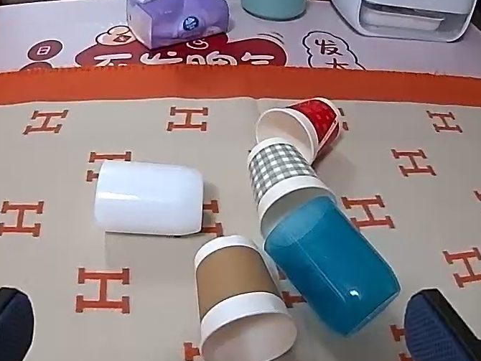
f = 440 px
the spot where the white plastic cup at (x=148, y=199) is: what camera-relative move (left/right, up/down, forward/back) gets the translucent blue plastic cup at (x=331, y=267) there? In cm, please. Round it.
Left by 15 cm, up by 5 cm and forward by 5 cm.
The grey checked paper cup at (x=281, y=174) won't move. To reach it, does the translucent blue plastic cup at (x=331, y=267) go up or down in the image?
Up.
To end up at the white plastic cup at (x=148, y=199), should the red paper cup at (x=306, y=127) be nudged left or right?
Left.
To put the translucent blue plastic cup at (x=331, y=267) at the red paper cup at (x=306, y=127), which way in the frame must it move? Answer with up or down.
Up.
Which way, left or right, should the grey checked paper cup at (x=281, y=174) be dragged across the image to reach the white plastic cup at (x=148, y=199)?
Left.
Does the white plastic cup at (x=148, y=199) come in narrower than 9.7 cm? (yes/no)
Yes.
